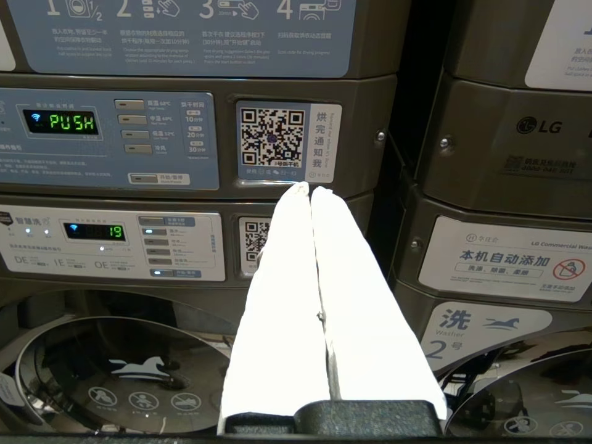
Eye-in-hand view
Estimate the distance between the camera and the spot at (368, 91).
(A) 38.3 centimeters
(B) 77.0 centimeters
A
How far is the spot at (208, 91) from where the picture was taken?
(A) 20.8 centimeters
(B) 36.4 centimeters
B
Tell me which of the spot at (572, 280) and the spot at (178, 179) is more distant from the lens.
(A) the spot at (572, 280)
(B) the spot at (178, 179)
A
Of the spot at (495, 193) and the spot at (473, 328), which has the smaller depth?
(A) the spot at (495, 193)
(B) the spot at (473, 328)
A
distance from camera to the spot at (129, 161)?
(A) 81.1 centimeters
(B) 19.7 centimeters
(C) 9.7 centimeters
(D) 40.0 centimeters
D
